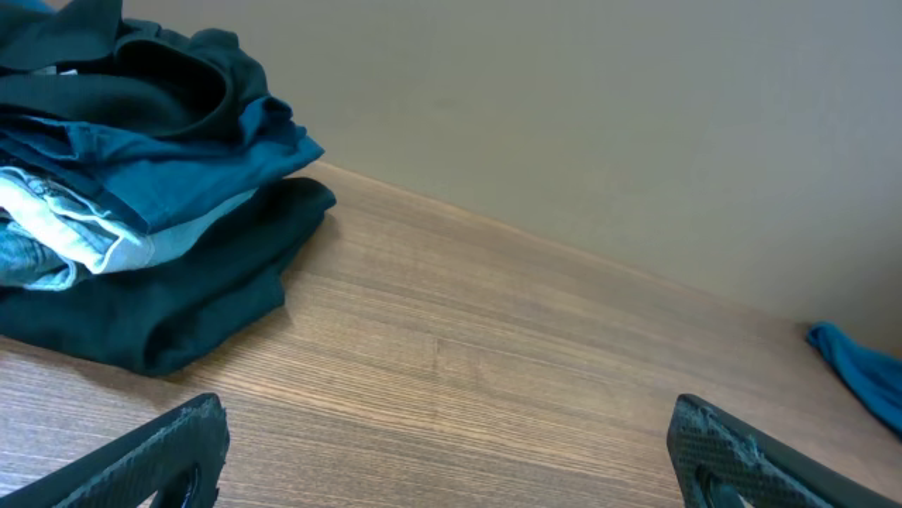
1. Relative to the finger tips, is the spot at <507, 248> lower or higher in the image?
higher
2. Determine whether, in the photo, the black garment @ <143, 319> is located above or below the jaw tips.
above
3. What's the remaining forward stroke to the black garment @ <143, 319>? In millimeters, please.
132 millimeters
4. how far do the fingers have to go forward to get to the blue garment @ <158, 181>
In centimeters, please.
18.1 centimeters
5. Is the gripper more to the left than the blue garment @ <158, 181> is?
no
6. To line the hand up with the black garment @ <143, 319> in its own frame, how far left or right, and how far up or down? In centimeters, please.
16.5 centimeters to the left, 6.6 centimeters down
